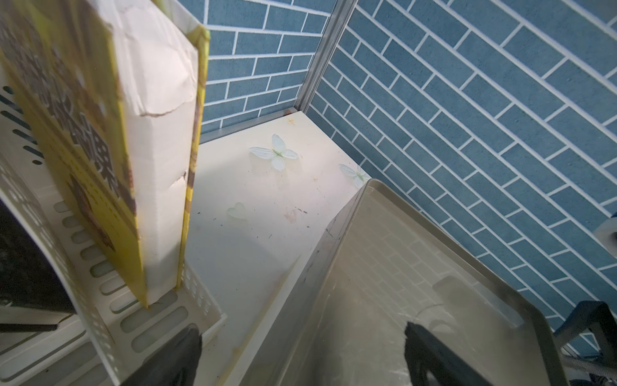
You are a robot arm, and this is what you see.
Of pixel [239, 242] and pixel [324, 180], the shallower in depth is pixel [239, 242].
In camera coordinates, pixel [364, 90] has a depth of 580 mm.
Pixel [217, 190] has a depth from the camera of 372 mm.
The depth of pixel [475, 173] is 518 mm.
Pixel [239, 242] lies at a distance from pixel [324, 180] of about 252 mm.
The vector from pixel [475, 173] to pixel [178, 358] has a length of 651 mm.
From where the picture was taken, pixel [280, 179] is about 450 mm away.
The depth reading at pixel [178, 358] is 72 mm.
